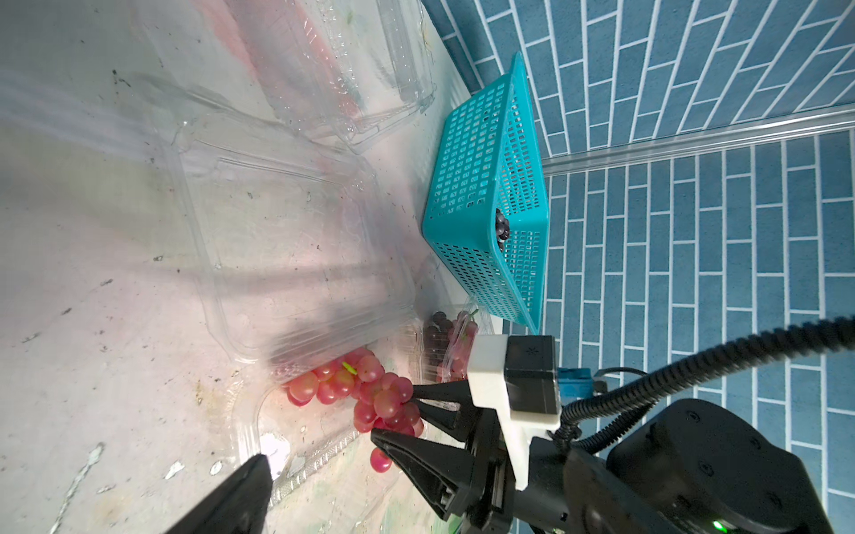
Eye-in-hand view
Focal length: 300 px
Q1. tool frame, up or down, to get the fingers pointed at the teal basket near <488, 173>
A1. up

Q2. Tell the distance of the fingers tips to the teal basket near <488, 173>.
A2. 29.0 centimeters

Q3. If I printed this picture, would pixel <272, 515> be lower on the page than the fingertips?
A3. yes

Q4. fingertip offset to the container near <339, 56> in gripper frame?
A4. left: 6.8 centimeters, up: 13.6 centimeters, forward: 25.2 centimeters

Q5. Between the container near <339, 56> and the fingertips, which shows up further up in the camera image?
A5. the container near <339, 56>

